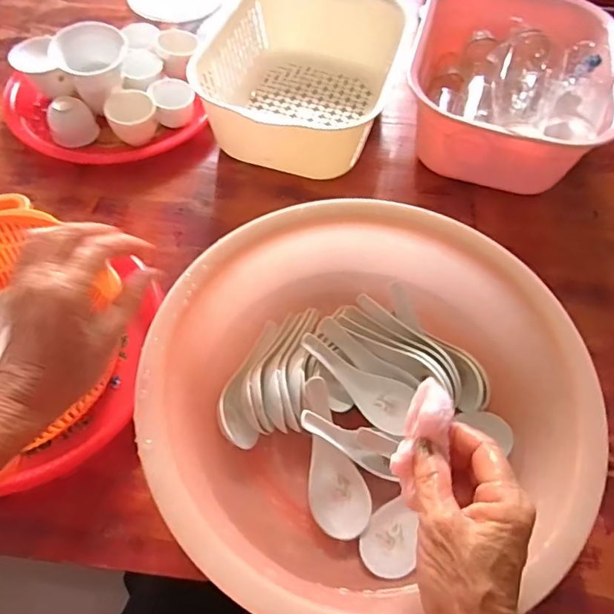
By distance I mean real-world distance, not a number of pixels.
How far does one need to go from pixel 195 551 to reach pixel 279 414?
0.131m

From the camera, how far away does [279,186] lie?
0.615 metres

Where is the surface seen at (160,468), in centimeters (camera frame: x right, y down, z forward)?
(-9.5, 10.5, 34.1)

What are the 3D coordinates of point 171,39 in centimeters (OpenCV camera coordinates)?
(-17.9, -35.3, 67.8)

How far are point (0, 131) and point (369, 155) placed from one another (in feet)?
1.491

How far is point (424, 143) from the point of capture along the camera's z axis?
23.42 inches

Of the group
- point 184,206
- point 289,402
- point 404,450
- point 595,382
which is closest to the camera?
point 404,450

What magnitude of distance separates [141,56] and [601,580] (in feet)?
2.418

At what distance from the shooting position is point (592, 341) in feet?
1.709

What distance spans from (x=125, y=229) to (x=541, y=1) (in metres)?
0.581

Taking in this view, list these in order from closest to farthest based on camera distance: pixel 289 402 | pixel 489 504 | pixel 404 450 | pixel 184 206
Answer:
pixel 489 504 < pixel 404 450 < pixel 289 402 < pixel 184 206

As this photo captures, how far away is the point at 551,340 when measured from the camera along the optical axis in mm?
406

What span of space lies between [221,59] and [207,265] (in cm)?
33.3

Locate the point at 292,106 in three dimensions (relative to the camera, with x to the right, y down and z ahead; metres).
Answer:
(-0.019, -0.268, 0.687)

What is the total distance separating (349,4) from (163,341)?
54.4 centimetres

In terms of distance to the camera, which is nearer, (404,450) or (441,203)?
(404,450)

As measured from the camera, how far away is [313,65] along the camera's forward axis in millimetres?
728

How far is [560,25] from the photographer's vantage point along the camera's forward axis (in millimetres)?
630

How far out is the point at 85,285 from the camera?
1.047ft

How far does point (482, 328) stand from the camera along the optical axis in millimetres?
455

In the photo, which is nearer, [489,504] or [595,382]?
[489,504]

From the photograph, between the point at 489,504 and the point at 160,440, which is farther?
the point at 160,440

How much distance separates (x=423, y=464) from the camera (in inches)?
12.29
